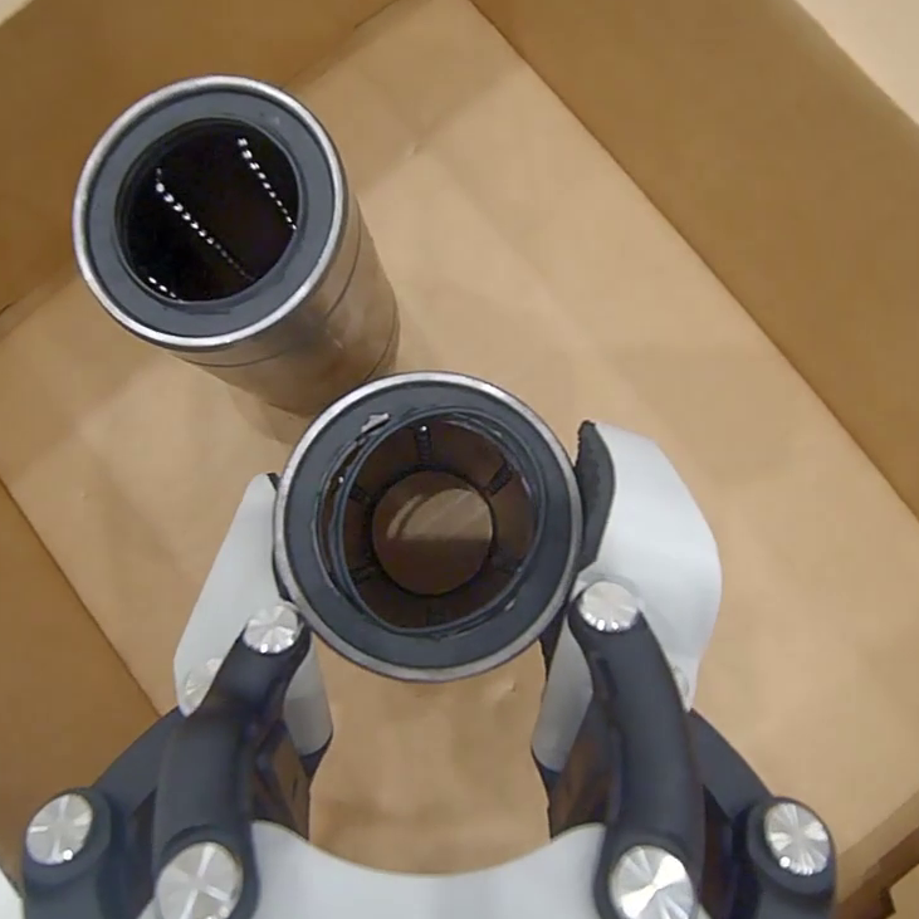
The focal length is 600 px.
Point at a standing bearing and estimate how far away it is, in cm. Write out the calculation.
Pixel: (210, 330)
Endpoints: (116, 320), (349, 186)
Apparent span = √((349 − 116)² + (320 − 186)²) = 269 px
Actual span ≈ 4.7 cm
Depth = focal length × actual span / apparent span = 600 × 4.7 / 269 = 10.5 cm
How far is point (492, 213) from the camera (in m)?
0.175
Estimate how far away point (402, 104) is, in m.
0.178
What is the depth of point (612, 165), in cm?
17.3
